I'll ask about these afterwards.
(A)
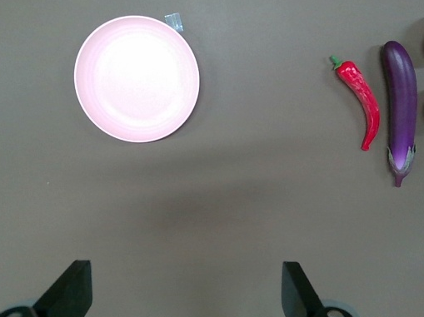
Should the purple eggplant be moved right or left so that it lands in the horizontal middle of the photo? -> left
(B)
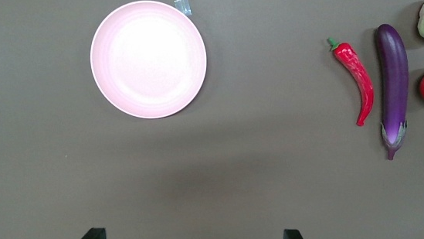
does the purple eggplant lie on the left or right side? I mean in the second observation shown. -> right
